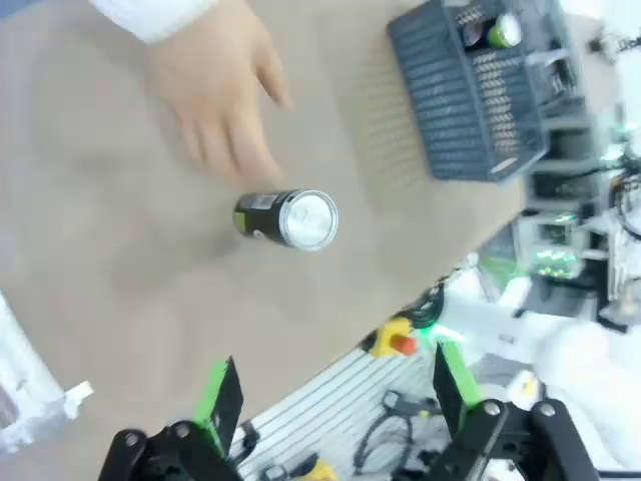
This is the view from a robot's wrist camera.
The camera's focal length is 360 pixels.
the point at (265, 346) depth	46.4cm
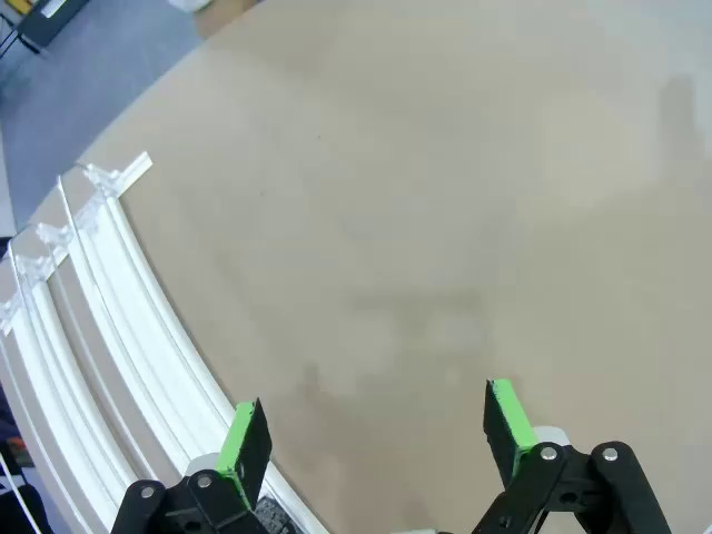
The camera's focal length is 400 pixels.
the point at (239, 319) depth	26.0cm
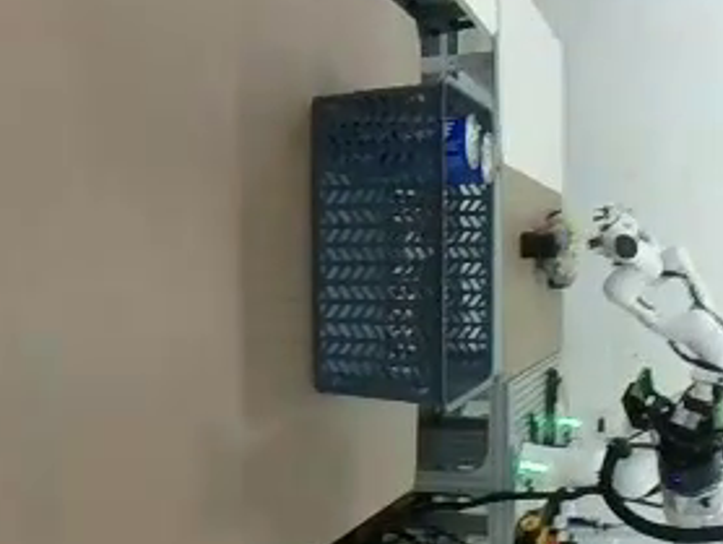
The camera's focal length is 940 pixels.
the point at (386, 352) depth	84.4cm
